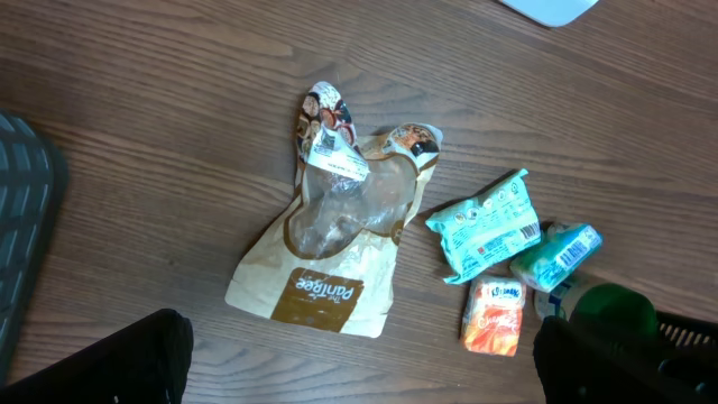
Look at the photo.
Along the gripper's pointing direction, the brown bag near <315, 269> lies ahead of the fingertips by 7.3 inches.
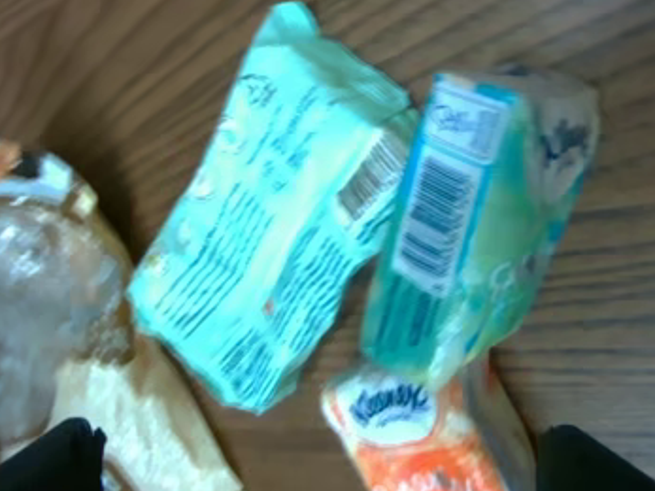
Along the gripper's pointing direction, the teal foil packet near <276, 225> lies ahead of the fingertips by 4.2 inches.
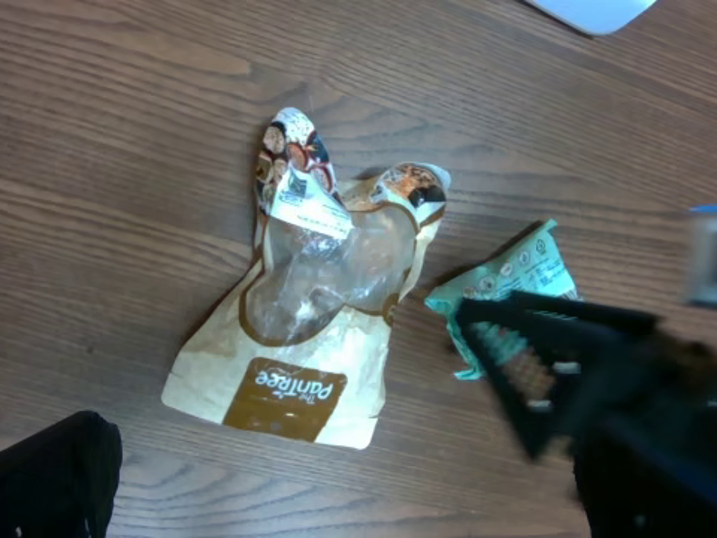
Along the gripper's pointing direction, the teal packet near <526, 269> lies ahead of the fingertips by 9.7 inches.
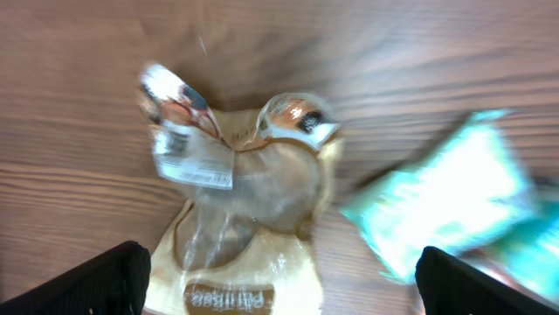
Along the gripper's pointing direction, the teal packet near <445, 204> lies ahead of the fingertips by 3.7 inches.
